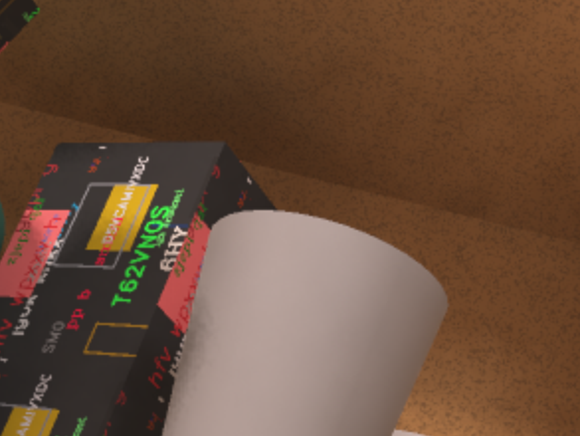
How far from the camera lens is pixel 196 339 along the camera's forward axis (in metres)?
0.423

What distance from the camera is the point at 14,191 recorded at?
0.629 m

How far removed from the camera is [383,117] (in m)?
0.568

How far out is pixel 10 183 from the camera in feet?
2.071

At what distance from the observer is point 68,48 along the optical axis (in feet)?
1.967

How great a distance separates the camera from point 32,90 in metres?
0.636

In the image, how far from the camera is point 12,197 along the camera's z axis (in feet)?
2.059

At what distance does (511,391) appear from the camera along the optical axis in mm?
566
